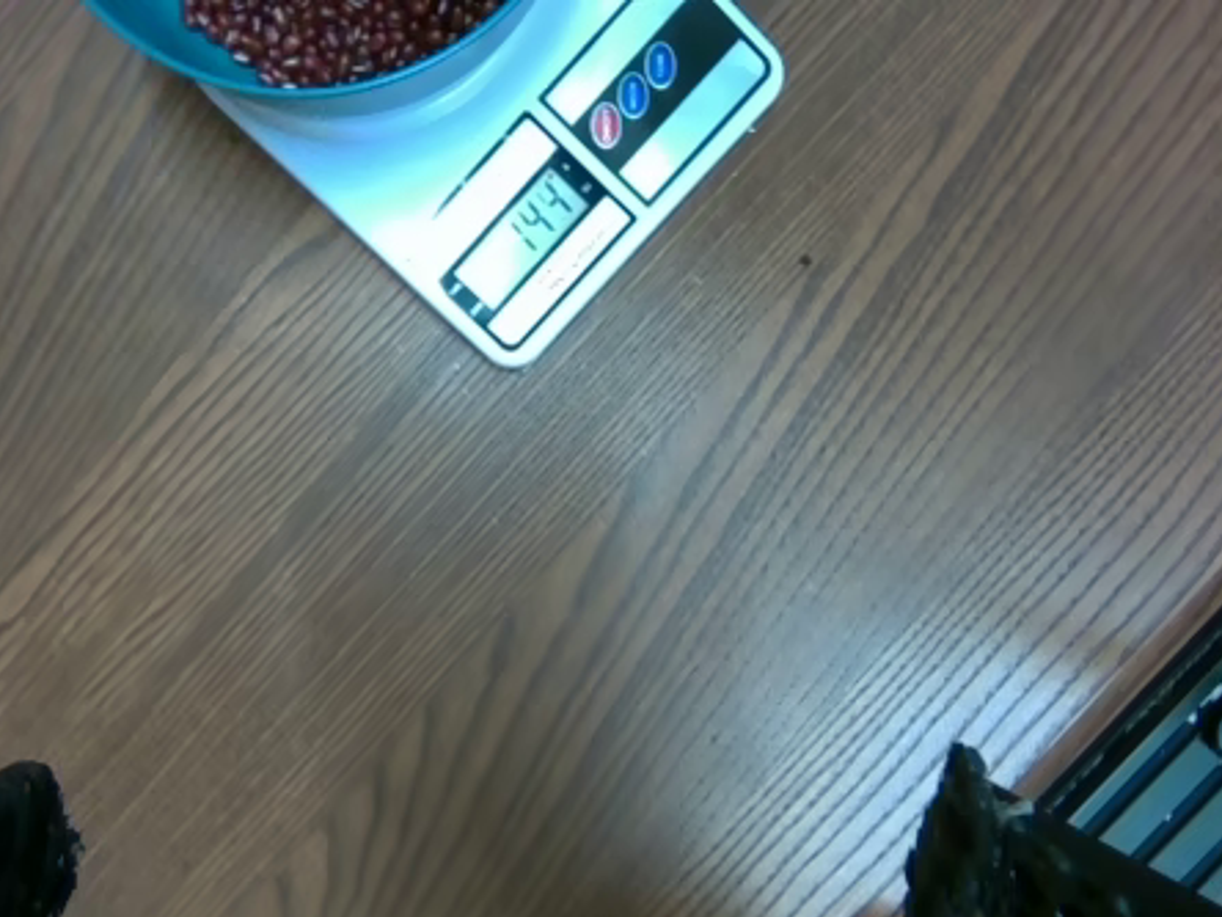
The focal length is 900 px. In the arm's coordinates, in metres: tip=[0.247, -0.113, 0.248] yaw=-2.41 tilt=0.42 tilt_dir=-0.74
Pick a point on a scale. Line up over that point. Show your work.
Scale: at (513, 177)
Going straight down, the gripper lands at: (534, 560)
Offset right in the picture ~ -0.009 m
Offset up in the picture ~ 0.143 m
Picture right, in the arm's axes = (cos(yaw), sin(yaw)) = (cos(-2.41), sin(-2.41)) = (-0.744, -0.668)
Picture up, in the arm's axes = (-sin(yaw), cos(yaw)) = (0.668, -0.744)
Move = offset right * picture right + offset up * picture up = -0.009 * (-0.744, -0.668) + 0.143 * (0.668, -0.744) = (0.102, -0.100) m
Goal = tip + move = (0.247, -0.113) + (0.102, -0.100) = (0.349, -0.213) m
Length of the move = sqrt(0.102**2 + (-0.100)**2) = 0.143 m
Already lined up (within 0.02 m)? 0.143 >= 0.02, so no
